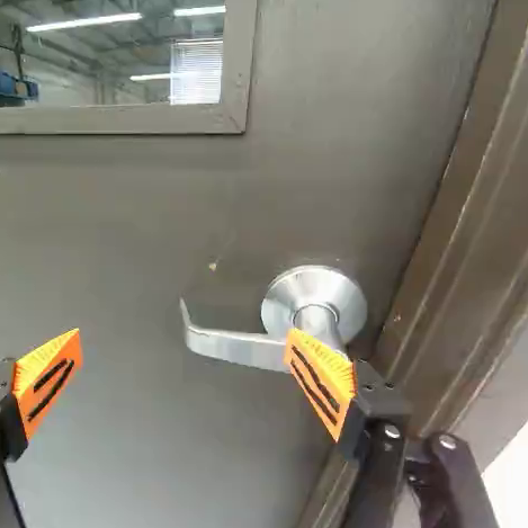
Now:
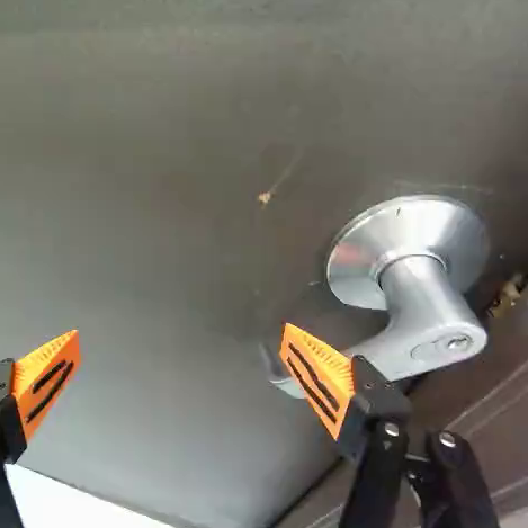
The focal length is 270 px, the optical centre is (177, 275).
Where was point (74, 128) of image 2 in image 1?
[91, 219]
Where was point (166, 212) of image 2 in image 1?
[152, 272]
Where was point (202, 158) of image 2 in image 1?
[174, 238]
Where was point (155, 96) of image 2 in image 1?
[144, 203]
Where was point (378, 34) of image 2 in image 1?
[265, 177]
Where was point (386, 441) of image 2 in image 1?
on the gripper
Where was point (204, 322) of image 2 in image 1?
[183, 356]
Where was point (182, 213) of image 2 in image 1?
[163, 273]
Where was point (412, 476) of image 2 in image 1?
on the gripper
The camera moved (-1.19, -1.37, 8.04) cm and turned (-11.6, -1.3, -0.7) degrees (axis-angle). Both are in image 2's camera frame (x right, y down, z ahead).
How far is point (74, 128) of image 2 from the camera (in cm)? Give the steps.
Match in image 1: (91, 219)
Lens distortion: small
Without the rotation = (91, 219) rotated by (11.6, 1.3, 0.7) degrees = (93, 158)
Shift in y = 158 - 128 = 30 px
Pixels from centre = 158 - 275 = -117 px
Depth = (focal length * move down - pixels from centre * move ahead) / shift = (270 * (-1.37) - (-117) * 8.04) / 30 = (-369.9 - (-940.68)) / 30 = 570.78 / 30 = 19.0 cm
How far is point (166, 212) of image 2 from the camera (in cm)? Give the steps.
Match in image 1: (152, 272)
Lens distortion: small
Without the rotation = (152, 272) rotated by (11.6, 1.3, 0.7) degrees = (158, 216)
Shift in x = 158 - 166 = -8 px, too small to triangulate
Depth by eye ~ 19.7 cm
